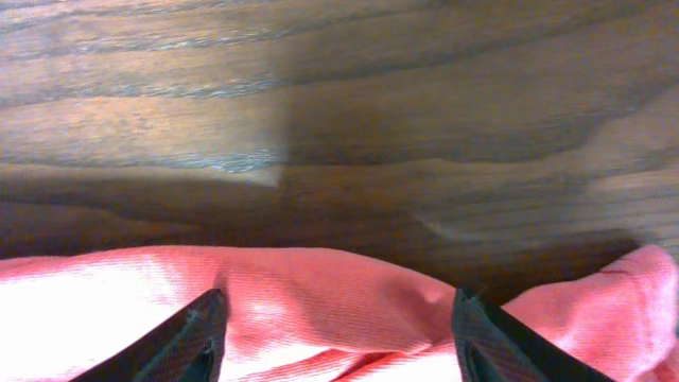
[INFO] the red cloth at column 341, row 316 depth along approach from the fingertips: 0.8 centimeters
